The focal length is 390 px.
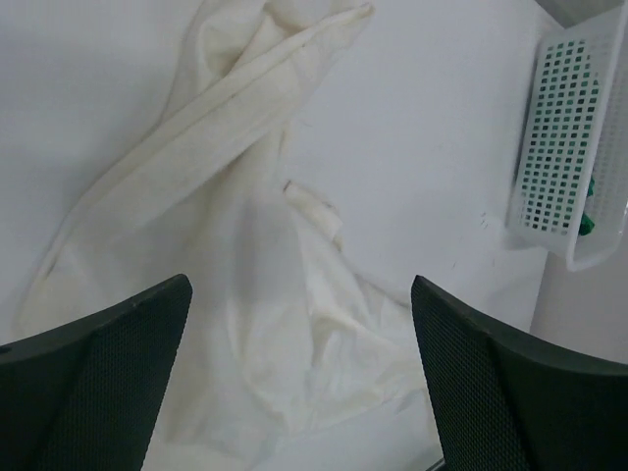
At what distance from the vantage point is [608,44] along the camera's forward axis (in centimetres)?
45.0

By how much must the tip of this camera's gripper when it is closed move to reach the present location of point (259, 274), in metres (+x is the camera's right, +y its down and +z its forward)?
(-0.037, 0.011, 0.158)

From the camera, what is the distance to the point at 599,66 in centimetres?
46.1

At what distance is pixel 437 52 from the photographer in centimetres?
39.1

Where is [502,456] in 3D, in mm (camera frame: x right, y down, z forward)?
(39, 45, 80)

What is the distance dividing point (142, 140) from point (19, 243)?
0.087 m

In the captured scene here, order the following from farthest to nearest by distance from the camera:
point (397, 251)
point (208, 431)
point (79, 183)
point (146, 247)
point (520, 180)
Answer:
point (520, 180) → point (397, 251) → point (208, 431) → point (146, 247) → point (79, 183)

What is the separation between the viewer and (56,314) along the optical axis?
0.224 metres

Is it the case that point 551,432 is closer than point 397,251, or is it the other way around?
point 551,432

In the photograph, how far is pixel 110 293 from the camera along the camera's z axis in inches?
9.45

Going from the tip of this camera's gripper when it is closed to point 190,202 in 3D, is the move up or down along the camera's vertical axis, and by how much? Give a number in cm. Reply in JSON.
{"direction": "up", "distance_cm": 4.1}

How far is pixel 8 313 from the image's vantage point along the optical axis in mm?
209

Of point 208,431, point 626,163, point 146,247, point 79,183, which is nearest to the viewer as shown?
point 79,183

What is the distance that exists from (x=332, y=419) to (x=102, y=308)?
0.279m

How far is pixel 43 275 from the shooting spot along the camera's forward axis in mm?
215

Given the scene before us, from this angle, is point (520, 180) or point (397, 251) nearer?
point (397, 251)

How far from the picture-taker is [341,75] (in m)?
0.319

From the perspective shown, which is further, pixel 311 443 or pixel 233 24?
pixel 311 443

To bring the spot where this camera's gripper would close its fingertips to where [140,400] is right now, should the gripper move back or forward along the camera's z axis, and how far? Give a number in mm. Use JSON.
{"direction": "back", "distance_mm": 39}

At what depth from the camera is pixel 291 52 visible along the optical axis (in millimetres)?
284

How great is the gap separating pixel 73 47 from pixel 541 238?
1.880 ft

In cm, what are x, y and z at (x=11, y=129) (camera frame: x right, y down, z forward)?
(-15.3, -5.6, 19.3)

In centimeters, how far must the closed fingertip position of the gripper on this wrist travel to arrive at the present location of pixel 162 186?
14.2

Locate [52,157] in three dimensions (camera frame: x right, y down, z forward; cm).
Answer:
(-14.1, -4.4, 20.6)

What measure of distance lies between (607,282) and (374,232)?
0.577m

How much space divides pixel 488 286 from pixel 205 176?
49.5 centimetres

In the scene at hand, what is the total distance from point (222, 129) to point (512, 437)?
0.242 metres
